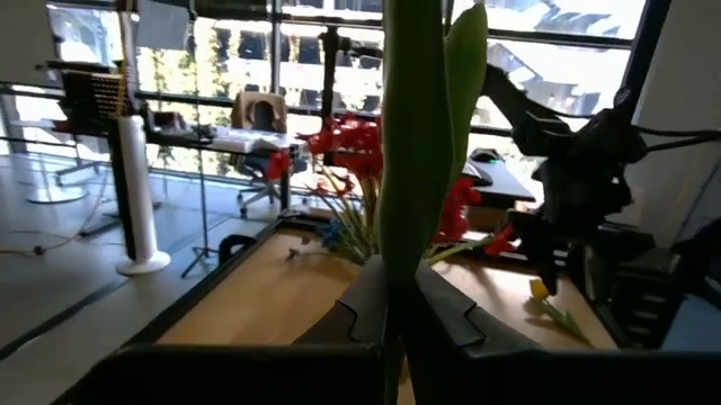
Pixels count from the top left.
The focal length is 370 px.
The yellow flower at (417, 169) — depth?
About 0.09 m
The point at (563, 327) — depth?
About 0.65 m
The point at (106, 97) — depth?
About 2.02 m
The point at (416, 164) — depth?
About 0.09 m
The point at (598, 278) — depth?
About 0.46 m
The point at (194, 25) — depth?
About 3.03 m
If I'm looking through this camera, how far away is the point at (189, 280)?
About 2.15 m
